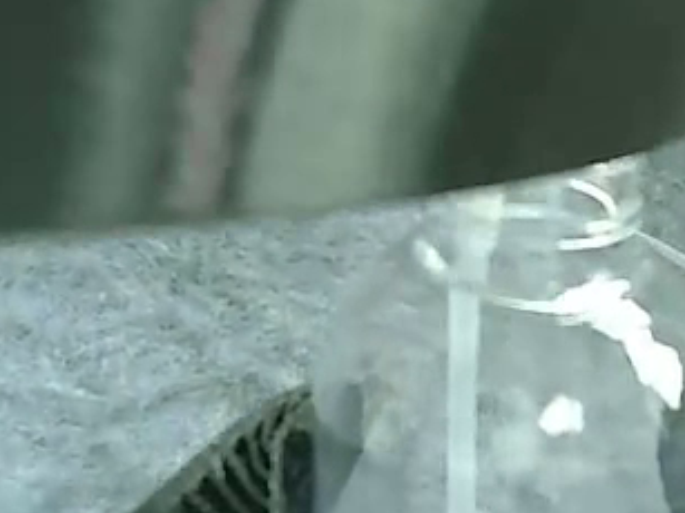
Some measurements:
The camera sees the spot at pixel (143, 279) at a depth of 0.252 metres.
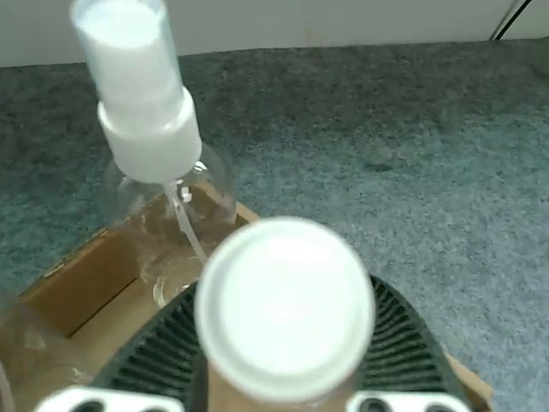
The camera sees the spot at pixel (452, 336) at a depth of 0.193 metres.
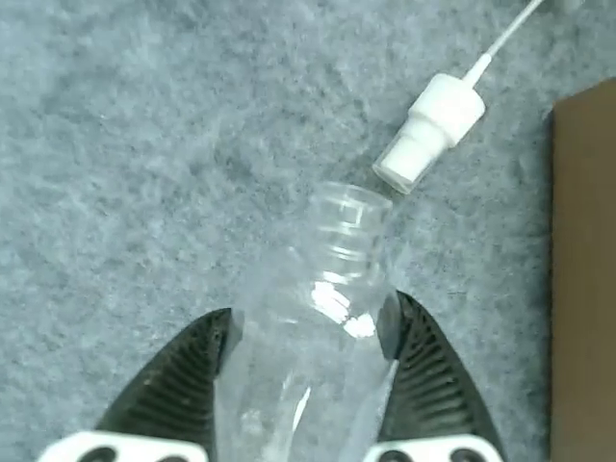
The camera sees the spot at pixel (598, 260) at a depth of 0.153 metres.
